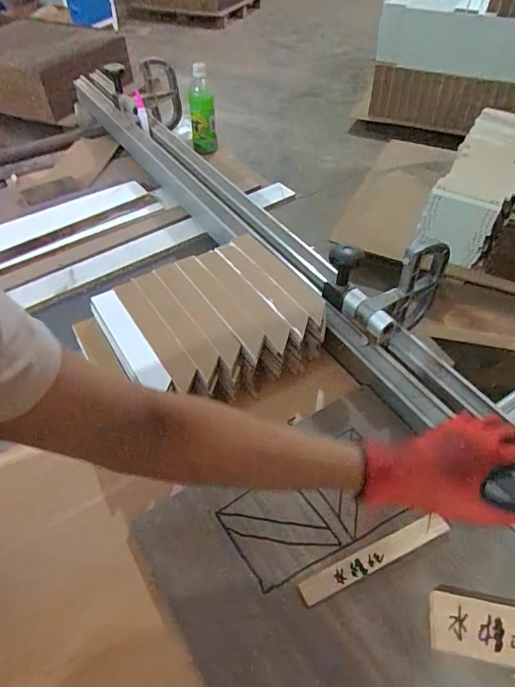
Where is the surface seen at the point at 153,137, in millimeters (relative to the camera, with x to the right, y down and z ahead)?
(-242, -480, 1062)

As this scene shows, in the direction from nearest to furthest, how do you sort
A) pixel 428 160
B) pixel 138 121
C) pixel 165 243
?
pixel 165 243
pixel 138 121
pixel 428 160

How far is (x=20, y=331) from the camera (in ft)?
0.968

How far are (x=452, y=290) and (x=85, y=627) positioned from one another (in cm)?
193.2

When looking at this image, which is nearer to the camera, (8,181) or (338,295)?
(338,295)

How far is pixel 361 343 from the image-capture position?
65.6 centimetres

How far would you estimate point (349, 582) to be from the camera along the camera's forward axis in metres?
0.473

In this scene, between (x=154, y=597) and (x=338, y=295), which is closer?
(x=154, y=597)

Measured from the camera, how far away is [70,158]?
1232 millimetres

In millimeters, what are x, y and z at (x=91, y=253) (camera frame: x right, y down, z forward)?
(-339, -184, 928)

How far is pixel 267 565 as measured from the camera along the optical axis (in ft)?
1.605

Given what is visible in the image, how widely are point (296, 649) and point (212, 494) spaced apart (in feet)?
0.583

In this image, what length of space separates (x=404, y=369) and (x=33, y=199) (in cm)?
92.6

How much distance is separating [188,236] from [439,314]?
4.885 feet

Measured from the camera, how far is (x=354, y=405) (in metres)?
0.631

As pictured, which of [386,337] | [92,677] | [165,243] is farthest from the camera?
[165,243]

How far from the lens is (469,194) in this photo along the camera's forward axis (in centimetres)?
178.5

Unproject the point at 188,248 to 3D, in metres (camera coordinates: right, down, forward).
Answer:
(-0.141, -0.194, 0.926)

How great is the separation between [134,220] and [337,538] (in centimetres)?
78.0

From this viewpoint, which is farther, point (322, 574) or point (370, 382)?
point (370, 382)

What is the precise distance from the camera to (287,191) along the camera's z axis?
1.051m

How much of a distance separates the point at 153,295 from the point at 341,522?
1.357 feet

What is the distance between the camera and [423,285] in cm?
66.0
